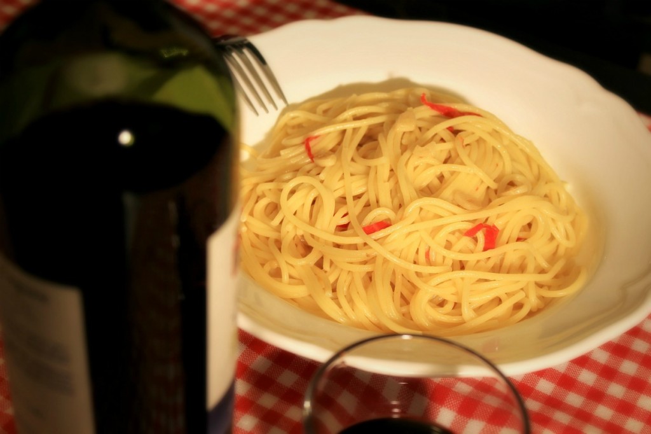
what is distance of the wine glass to the camera
A rough figure will do.
=> 16 in.
what is distance of the wine glass rim to the camera
A rough figure will do.
=> 15 in.
what is distance of the silver fork to the camera
A rough figure will do.
=> 21 in.
